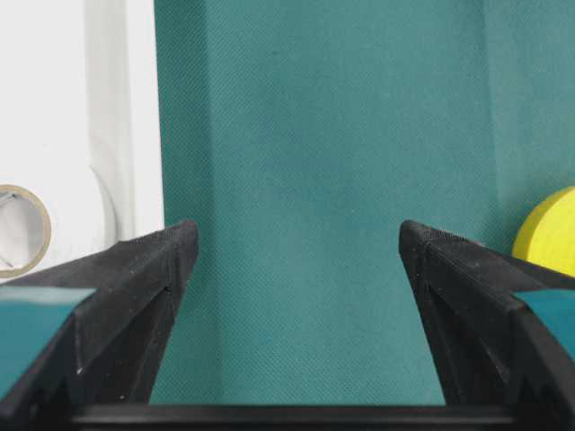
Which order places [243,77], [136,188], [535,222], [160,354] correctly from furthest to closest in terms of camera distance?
[243,77] > [535,222] > [136,188] > [160,354]

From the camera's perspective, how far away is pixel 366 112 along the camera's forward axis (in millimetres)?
241

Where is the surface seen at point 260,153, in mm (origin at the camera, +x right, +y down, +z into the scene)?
(-8, -24, 240)

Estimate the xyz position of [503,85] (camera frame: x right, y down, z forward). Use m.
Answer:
(0.095, -0.053, 0.240)

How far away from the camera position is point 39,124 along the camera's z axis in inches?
9.60

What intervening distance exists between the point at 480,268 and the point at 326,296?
0.12m

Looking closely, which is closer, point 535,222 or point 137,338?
point 137,338

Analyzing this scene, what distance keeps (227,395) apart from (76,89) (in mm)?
144

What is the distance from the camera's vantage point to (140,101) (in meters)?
0.20

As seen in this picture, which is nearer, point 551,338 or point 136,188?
point 551,338

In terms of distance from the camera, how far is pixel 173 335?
0.23 meters

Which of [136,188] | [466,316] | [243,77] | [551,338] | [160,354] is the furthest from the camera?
[243,77]

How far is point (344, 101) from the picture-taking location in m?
0.24

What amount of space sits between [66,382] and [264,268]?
0.484 feet

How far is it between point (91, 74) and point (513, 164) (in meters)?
0.18

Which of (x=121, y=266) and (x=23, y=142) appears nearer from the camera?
(x=121, y=266)

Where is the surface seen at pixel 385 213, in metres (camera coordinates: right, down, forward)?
(0.045, 0.001, 0.237)

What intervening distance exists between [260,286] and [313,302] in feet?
0.07

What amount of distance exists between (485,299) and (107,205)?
6.58 inches

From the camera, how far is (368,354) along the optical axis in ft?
0.76

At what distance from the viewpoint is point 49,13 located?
248mm

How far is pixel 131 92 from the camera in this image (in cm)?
20.3

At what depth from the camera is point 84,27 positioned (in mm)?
247
